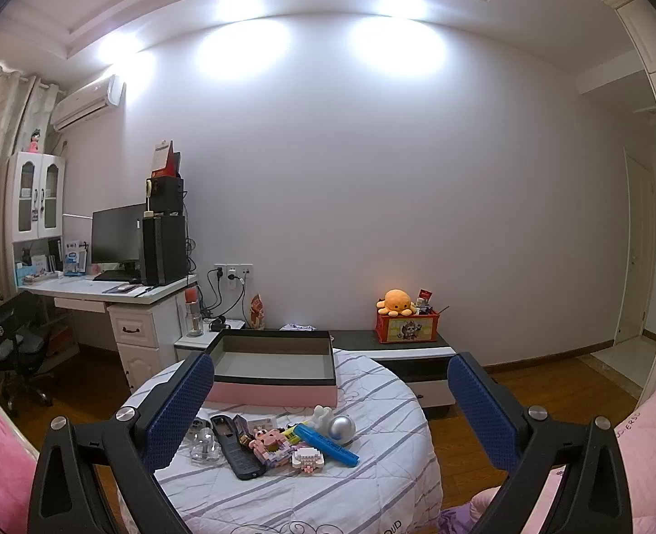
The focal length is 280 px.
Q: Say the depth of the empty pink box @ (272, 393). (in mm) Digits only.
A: 459
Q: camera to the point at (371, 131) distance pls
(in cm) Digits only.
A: 150
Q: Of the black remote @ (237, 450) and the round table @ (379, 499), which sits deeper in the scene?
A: black remote
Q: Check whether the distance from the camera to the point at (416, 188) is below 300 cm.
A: Yes.
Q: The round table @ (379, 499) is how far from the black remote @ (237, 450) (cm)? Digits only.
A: 21
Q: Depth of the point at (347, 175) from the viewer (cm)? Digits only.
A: 154
